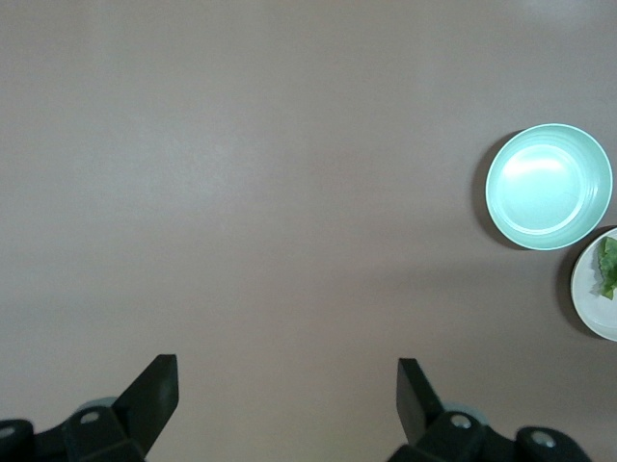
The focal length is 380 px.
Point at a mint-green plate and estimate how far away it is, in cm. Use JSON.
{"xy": [549, 182], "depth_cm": 60.3}
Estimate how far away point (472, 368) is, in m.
0.648
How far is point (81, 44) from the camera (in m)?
0.594
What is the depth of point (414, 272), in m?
0.630
